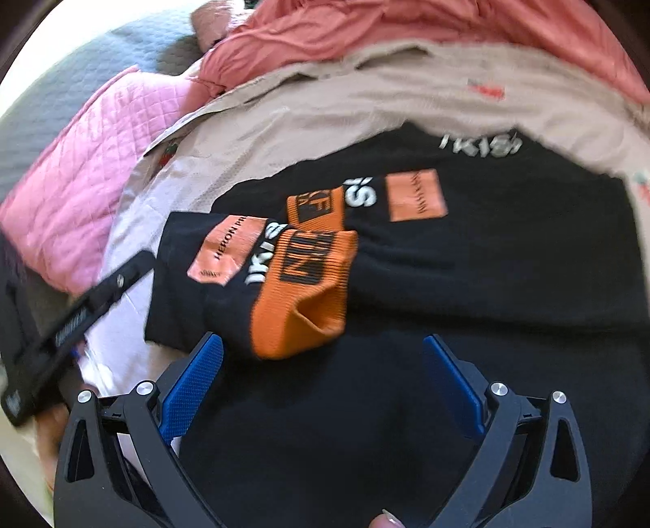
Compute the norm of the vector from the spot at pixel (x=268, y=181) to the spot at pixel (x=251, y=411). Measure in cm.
21.5 centimetres
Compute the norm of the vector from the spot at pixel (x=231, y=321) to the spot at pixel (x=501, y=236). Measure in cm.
19.8 centimetres
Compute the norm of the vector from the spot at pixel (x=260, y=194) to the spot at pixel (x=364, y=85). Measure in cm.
24.7 centimetres
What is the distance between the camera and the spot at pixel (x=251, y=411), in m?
0.140 metres
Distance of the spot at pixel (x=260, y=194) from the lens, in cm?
23.8 centimetres
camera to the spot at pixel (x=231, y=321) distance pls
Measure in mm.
151 millimetres
